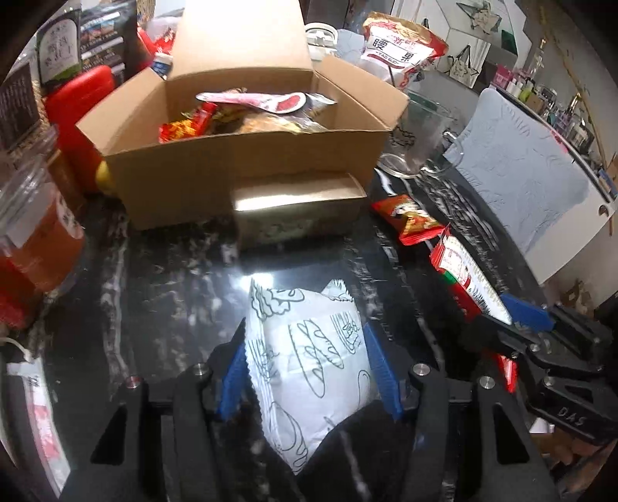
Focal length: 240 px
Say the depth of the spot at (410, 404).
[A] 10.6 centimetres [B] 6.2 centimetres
[B] 6.2 centimetres
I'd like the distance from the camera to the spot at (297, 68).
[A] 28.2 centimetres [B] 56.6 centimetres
[A] 28.2 centimetres
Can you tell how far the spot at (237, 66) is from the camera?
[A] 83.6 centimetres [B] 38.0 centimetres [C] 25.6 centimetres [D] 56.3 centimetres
[C] 25.6 centimetres
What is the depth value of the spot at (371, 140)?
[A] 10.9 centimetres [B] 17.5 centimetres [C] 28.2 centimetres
[B] 17.5 centimetres
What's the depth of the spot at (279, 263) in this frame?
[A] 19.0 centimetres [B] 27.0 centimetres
[A] 19.0 centimetres
